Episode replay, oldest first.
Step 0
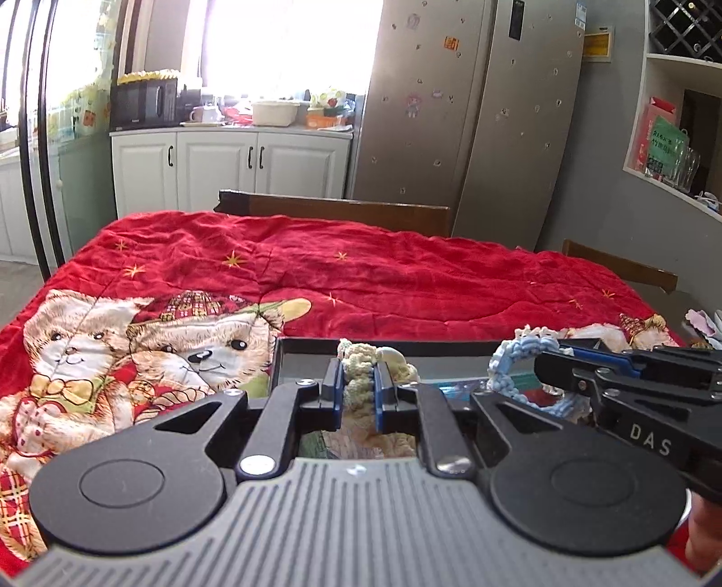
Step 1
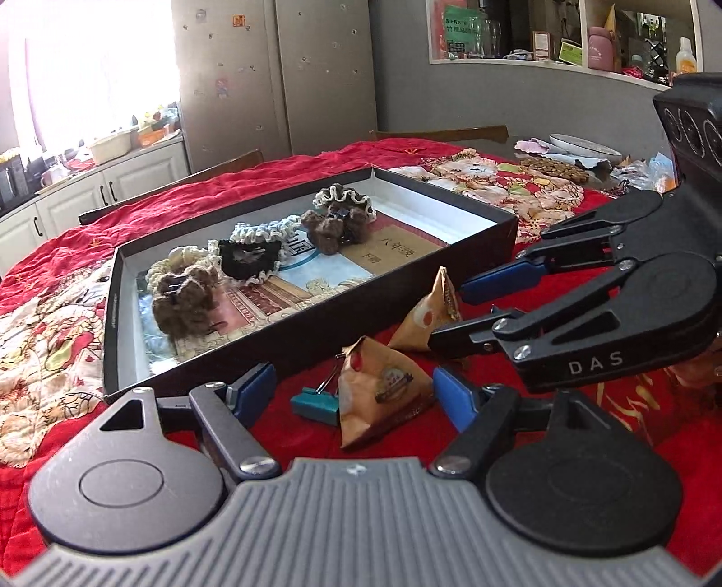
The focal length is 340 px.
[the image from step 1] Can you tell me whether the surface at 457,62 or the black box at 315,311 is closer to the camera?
black box at 315,311
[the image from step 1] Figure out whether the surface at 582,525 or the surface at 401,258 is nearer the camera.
surface at 582,525
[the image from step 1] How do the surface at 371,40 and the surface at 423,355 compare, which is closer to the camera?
surface at 423,355
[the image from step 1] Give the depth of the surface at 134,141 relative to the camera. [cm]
138.4
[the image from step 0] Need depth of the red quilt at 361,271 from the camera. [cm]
39.3
